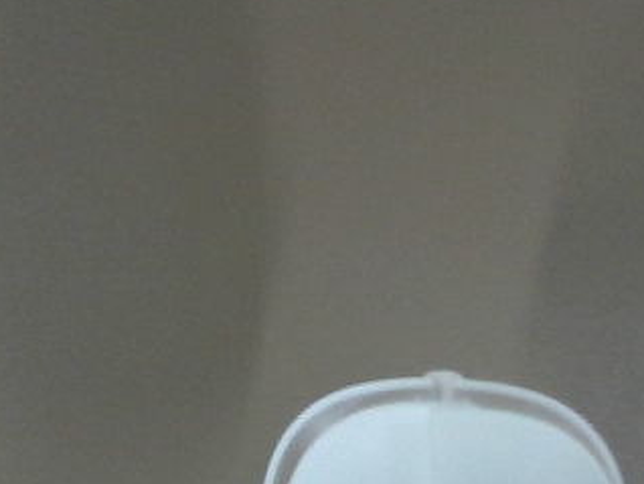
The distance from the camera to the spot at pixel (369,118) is 202 mm.
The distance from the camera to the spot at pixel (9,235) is 207 mm.
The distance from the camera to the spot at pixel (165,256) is 209 mm.
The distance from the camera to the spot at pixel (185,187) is 205 mm.
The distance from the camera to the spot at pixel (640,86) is 202 mm.
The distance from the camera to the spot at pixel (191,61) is 197 mm.
